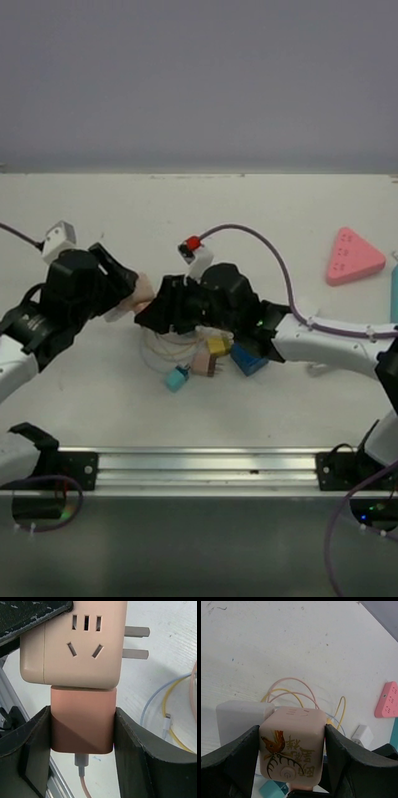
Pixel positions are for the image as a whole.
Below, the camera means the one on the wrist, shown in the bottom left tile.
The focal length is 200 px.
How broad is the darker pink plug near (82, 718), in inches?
I'd say 1.5in.
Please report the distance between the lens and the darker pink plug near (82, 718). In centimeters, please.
About 12.4cm from the camera.
